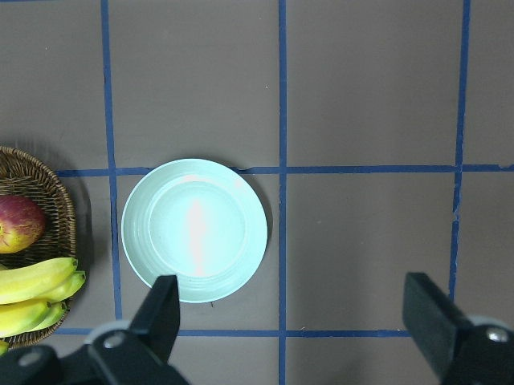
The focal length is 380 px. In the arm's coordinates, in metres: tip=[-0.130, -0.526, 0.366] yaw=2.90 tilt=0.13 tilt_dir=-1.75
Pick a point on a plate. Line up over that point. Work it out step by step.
Plate: at (193, 220)
Where the gripper would land: (280, 197)
Error right in the image ~ -0.120 m
Error up in the image ~ -0.030 m
Image right, in the arm's axes = (cos(yaw), sin(yaw)) = (cos(2.90), sin(2.90)) = (-0.971, 0.239)
Image up, in the arm's axes = (-sin(yaw), cos(yaw)) = (-0.239, -0.971)
Move = error right * image right + error up * image up = -0.120 * (-0.971, 0.239) + (-0.030) * (-0.239, -0.971) = (0.124, 0.000) m
Target = tip + move = (-0.130, -0.526) + (0.124, 0.000) = (-0.006, -0.526) m
Length of the move = sqrt(0.124**2 + 0.000**2) = 0.124 m
Lined up already (within 0.02 m)? 0.124 >= 0.02, so no
